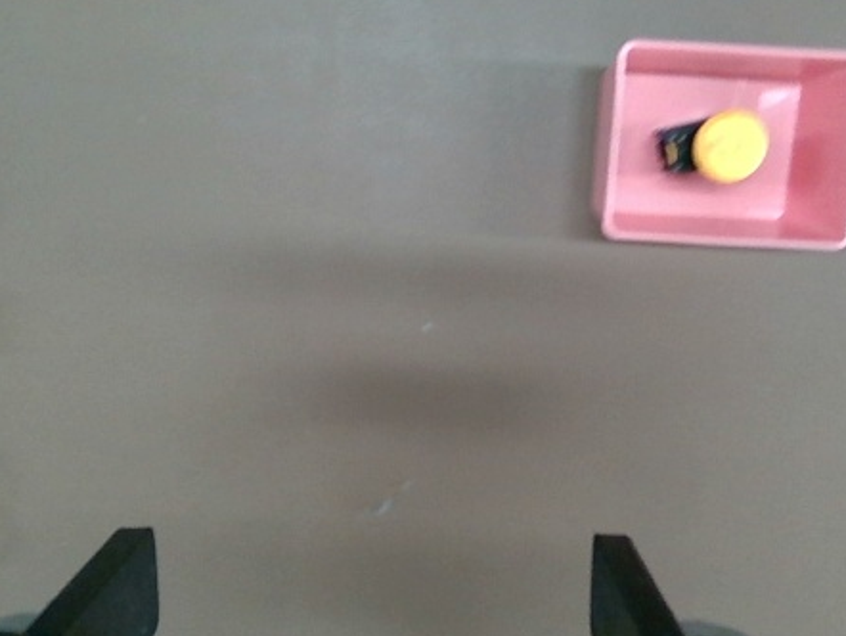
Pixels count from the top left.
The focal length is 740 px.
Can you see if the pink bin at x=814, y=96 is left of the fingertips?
No
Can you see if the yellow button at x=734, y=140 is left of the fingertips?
No
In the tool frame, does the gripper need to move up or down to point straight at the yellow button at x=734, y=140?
Up
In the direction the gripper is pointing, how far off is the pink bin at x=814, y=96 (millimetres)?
311 mm
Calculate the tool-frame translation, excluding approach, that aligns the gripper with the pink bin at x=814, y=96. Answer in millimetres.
Right 253 mm, up 140 mm
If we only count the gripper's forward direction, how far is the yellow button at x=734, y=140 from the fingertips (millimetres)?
251 mm
